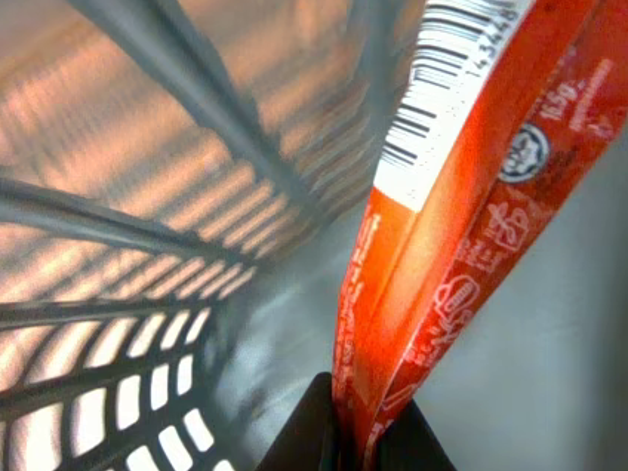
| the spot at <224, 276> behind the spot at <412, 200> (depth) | 14.9 centimetres. |
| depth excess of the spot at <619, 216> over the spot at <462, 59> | 18.9 centimetres. |
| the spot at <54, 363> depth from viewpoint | 15.2 centimetres. |
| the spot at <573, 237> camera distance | 25.0 centimetres. |
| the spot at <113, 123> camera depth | 8.1 centimetres. |
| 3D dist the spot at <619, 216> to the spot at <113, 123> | 26.0 centimetres. |
